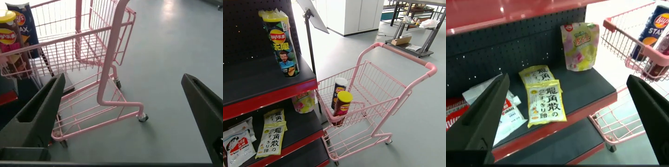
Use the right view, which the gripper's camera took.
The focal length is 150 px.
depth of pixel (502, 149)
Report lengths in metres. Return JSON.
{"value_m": 0.463}
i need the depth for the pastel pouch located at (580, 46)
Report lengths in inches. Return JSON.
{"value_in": 25.2}
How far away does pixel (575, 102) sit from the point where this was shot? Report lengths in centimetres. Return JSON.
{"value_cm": 57.4}
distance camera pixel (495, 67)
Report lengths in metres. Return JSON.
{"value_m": 0.611}
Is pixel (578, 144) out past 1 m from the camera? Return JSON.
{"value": false}
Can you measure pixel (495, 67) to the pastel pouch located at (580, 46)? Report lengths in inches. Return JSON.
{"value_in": 14.1}
